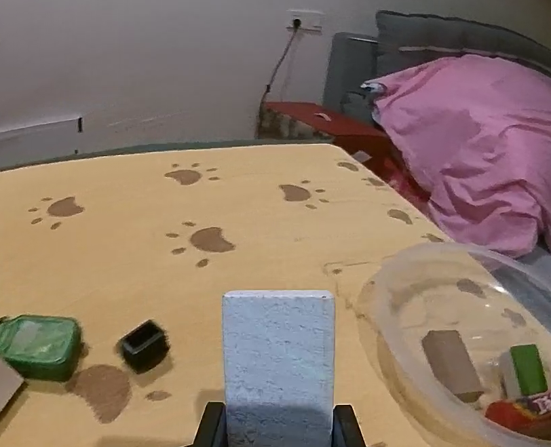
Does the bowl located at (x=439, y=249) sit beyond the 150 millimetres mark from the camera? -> Yes
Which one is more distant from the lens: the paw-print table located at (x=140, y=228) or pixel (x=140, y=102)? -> Pixel (x=140, y=102)
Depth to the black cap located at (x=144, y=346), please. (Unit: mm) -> 235 millimetres
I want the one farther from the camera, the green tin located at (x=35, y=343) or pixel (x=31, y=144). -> Pixel (x=31, y=144)
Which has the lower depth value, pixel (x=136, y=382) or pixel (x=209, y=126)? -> Pixel (x=136, y=382)
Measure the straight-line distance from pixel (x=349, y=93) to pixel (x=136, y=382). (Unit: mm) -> 1752 millimetres
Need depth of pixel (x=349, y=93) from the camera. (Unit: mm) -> 1795 millimetres
